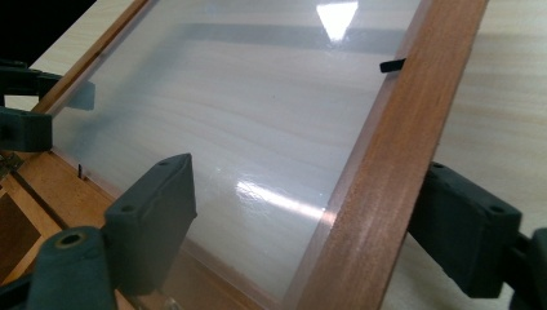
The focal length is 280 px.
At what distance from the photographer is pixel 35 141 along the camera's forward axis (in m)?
0.16

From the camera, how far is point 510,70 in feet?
0.45

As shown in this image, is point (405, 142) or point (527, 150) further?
point (527, 150)

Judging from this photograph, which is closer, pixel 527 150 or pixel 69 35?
pixel 527 150

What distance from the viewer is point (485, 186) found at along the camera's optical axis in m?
0.12

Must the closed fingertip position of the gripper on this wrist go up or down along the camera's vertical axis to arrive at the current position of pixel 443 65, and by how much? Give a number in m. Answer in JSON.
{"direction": "up", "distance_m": 0.033}

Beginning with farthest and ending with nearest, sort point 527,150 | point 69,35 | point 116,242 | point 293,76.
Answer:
point 69,35
point 293,76
point 527,150
point 116,242

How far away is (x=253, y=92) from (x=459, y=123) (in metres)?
0.12

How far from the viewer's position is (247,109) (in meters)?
0.19

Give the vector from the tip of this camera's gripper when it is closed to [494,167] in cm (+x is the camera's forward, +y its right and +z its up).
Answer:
(0.5, 8.4, 0.1)

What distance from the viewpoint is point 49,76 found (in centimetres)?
22.3

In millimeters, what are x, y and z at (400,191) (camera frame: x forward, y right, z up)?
(73, 33, -10)

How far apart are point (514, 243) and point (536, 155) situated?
7.7 cm

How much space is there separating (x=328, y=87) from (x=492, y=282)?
12.9 cm

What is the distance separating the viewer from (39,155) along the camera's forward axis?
6.54 inches

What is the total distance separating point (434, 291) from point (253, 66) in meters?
0.17

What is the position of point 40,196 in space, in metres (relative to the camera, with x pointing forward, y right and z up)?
(0.130, -0.109, -0.020)

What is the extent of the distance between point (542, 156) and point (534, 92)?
0.110ft

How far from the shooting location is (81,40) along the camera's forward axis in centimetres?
38.2

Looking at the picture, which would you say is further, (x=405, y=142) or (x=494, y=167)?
(x=494, y=167)

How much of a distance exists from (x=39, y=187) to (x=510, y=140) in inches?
8.61

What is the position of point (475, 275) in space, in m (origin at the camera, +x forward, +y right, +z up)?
(0.064, 0.047, -0.028)

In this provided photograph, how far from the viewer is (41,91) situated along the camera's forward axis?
22.1 centimetres

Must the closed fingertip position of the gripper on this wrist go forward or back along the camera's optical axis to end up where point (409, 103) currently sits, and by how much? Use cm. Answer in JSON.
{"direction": "back", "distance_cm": 3.1}

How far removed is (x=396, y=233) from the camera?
68 mm

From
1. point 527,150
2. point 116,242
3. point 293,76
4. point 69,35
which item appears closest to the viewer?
point 116,242

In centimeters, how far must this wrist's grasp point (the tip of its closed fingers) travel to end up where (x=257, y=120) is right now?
7.6
